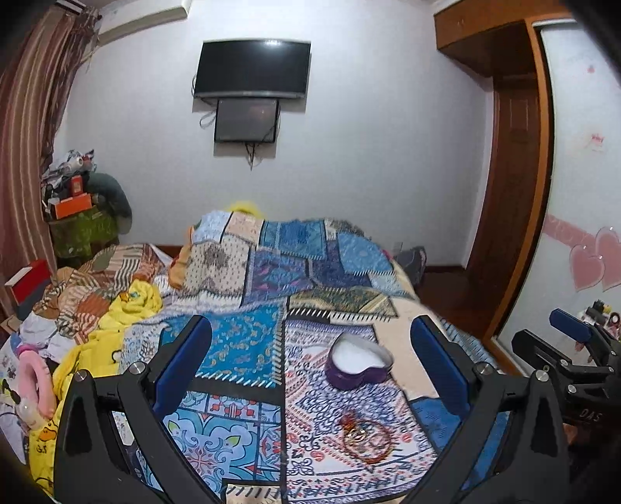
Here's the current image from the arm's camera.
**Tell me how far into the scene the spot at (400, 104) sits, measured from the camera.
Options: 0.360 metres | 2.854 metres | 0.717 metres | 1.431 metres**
1.431 metres

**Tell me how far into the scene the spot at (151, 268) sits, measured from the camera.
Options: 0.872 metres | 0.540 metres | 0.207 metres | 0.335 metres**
0.872 metres

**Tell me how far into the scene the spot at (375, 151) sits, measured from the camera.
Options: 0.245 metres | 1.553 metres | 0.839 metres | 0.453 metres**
1.553 metres

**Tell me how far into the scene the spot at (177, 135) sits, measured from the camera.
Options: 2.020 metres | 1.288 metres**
1.288 metres

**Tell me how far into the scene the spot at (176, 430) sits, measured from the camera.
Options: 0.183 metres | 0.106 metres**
0.183 metres

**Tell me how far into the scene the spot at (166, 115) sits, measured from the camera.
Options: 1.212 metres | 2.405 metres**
1.212 metres

